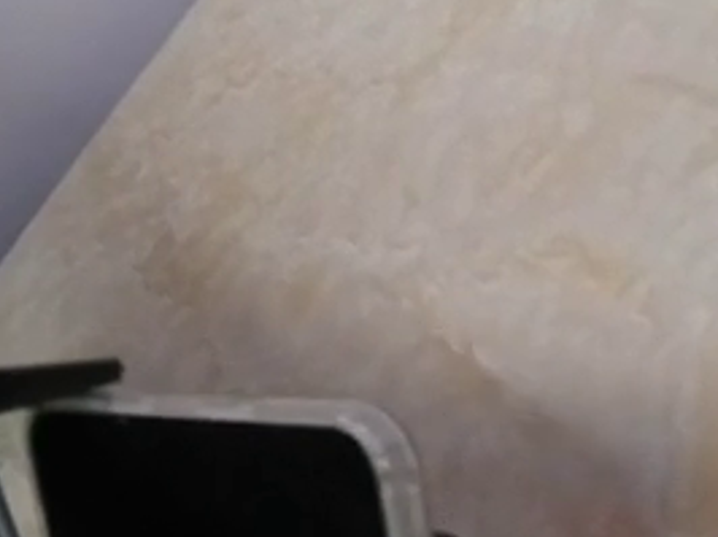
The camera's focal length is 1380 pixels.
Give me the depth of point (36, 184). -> 855mm
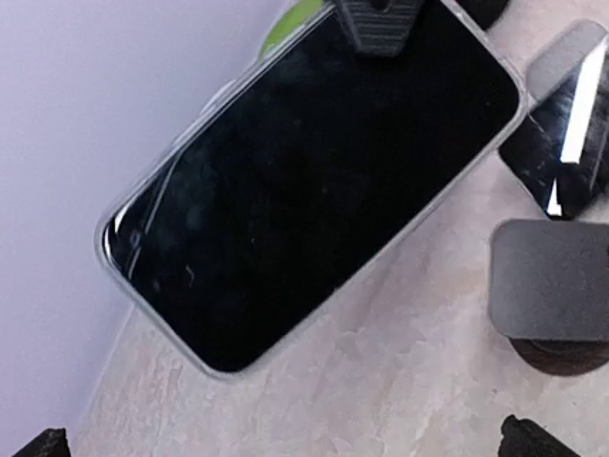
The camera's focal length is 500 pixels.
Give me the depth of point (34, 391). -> 673mm
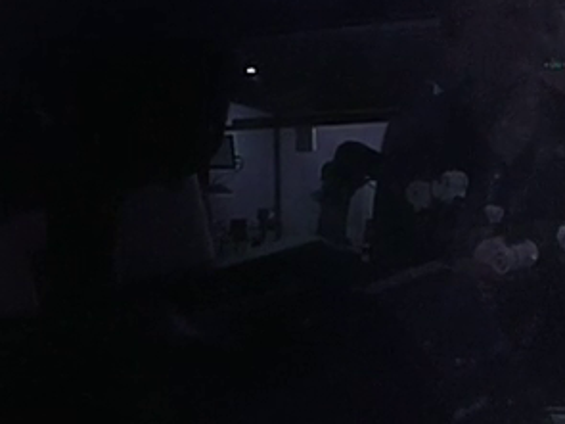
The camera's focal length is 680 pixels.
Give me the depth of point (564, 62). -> 47mm
